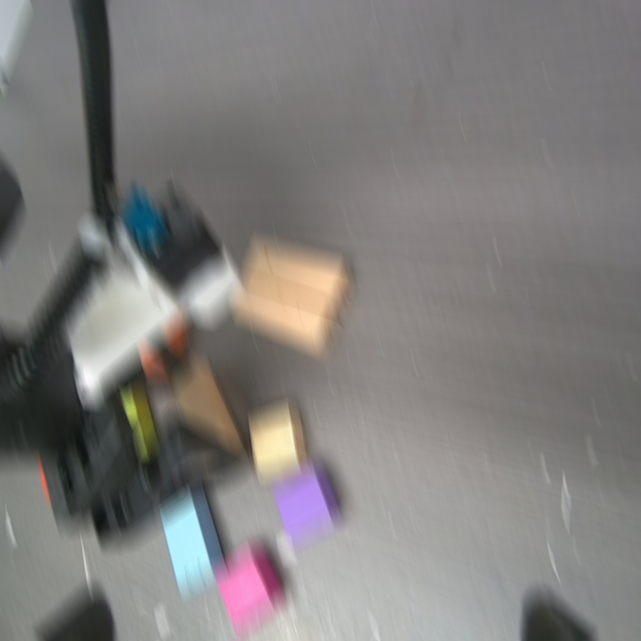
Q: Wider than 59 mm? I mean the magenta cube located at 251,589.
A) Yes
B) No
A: B
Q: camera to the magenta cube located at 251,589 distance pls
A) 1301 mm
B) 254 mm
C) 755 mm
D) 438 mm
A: B
